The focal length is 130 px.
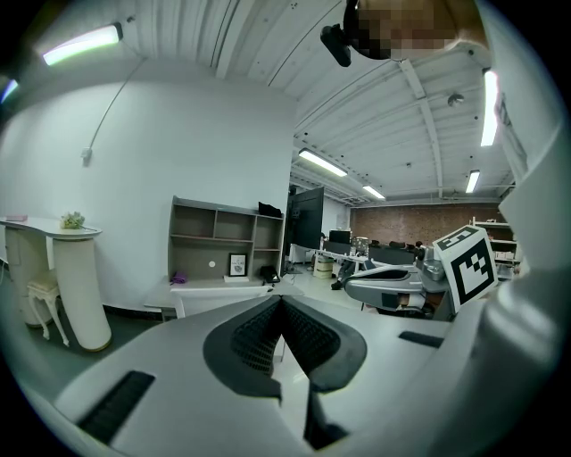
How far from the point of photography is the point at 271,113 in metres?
1.19

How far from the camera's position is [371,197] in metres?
4.55

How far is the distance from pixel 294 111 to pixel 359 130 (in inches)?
49.00

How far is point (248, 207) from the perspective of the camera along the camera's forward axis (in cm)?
114.3

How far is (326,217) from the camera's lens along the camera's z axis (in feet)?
14.92

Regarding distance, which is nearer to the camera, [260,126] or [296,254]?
[260,126]

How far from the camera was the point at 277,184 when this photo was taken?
1275 mm

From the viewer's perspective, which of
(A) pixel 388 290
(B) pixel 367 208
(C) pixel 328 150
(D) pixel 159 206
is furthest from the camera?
(B) pixel 367 208

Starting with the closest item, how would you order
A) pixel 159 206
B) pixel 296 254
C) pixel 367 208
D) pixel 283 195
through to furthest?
pixel 159 206 → pixel 283 195 → pixel 296 254 → pixel 367 208

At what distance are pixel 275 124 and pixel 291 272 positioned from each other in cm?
183.7

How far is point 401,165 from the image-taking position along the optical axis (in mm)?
2417

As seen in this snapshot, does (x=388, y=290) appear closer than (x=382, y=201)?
Yes

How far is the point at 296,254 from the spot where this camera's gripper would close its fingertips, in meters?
4.49

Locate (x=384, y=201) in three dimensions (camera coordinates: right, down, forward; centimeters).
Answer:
(393.9, -110.5, 452.4)

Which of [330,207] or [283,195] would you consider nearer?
[283,195]

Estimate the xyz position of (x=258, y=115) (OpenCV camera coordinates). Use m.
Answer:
(-0.259, -1.158, 1.115)

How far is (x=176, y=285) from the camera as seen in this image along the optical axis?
0.73 metres

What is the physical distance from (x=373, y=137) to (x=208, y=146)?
257.3 centimetres

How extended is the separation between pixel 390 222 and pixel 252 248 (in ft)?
18.25

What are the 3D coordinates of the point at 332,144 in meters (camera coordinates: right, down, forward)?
(0.961, -1.693, 2.325)

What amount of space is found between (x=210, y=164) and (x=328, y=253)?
3041 mm

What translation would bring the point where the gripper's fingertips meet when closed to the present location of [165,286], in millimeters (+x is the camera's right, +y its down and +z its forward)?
(-788, 322, 568)

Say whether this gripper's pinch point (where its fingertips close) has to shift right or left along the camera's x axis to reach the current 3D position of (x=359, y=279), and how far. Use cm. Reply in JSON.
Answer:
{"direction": "right", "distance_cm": 9.5}

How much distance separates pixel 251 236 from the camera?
115.4cm

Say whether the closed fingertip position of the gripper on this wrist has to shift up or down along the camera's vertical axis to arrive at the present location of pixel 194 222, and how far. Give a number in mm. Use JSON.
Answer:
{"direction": "up", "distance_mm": 104}

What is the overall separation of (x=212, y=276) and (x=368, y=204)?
5759 mm

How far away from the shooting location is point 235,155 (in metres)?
1.05
